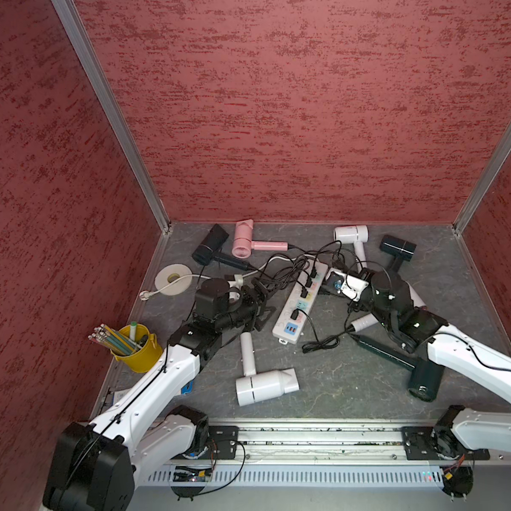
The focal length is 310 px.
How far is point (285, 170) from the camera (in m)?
1.066
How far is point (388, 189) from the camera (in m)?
1.124
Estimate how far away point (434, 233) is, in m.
1.209
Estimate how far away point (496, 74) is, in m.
0.839
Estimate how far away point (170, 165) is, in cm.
105.9
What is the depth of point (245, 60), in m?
0.803
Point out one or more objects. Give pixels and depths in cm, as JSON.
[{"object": "black hair dryer", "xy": [203, 254], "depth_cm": 107.1}]
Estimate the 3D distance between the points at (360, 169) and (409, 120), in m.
0.210
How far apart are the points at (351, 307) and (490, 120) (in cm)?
73.7
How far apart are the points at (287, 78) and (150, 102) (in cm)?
40.7
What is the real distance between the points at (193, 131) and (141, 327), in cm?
60.1
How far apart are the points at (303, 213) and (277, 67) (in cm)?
54.3
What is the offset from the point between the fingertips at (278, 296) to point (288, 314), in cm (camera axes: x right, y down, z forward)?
2.2, 7.6, 15.8
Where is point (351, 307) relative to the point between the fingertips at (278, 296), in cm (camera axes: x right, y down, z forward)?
17.5, 1.6, -7.2
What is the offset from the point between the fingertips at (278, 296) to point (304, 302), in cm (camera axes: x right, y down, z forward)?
7.1, 4.5, 18.8
